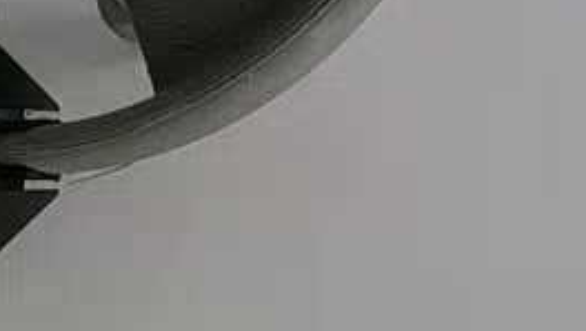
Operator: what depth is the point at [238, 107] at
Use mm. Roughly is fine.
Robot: 124 millimetres
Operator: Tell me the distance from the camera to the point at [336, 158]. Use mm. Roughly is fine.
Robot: 386 millimetres
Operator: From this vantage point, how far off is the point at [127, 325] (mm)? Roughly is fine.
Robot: 375 millimetres
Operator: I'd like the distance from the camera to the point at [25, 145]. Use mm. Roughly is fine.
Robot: 124 millimetres
